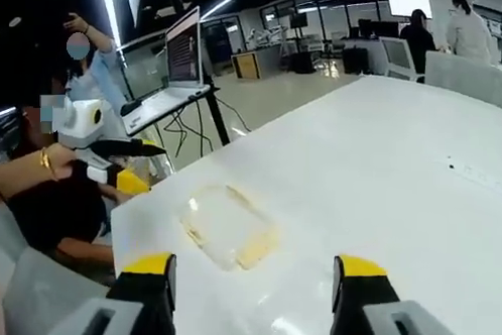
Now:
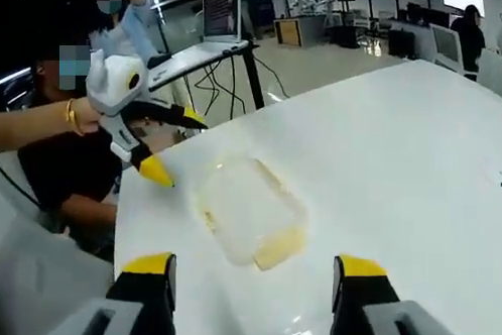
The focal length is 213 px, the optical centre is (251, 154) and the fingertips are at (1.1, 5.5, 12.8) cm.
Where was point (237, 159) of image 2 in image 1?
[212, 188]
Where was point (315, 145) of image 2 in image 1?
[277, 168]
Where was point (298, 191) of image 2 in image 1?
[267, 205]
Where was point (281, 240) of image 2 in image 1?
[258, 245]
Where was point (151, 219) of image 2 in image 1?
[144, 245]
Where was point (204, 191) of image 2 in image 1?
[188, 215]
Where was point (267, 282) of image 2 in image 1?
[251, 277]
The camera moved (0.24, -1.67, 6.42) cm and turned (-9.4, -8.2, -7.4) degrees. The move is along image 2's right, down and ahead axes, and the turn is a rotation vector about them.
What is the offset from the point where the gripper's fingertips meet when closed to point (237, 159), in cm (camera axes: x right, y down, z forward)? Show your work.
Same point in image 1: (212, 188)
Lens distortion: too large to triangulate
Depth ≈ 36.1 cm
Right of the camera = (x − centre x) × depth / focal length = (237 − 251) × 36.1 / 213 = -2.4 cm
Down from the camera = (y − centre y) × depth / focal length = (159 − 154) × 36.1 / 213 = 0.8 cm
From the fingertips = (right, down, depth) − fingertips = (-2.4, 0.8, 36.1) − (1.1, 5.5, 12.8) = (-3.5, -4.7, 23.3) cm
Between the fingers? no
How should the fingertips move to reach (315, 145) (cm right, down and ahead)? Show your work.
Same point in image 1: (277, 168)
Lens distortion: small
With the camera's turn undone = (277, 168) rotated by (9.4, 8.2, 7.4) degrees = (309, 138)
Shift in y = 138 − 145 = -7 px, too small to triangulate
Depth ≈ 34.6 cm
Right of the camera ≈ 10.7 cm
Down from the camera ≈ -1.5 cm
From the fingertips = (right, down, depth) − fingertips = (10.7, -1.5, 34.6) − (1.1, 5.5, 12.8) = (9.6, -7.0, 21.8) cm
Between the fingers? no
